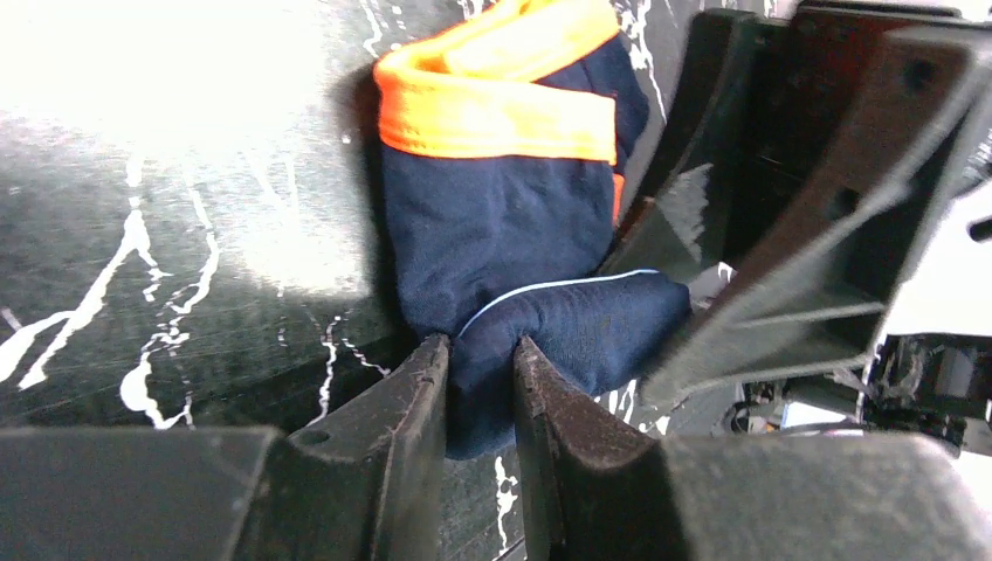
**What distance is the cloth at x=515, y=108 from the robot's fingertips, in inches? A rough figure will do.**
3 in

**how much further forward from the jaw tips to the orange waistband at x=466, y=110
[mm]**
36 mm

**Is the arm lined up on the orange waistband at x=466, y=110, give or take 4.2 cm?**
nope

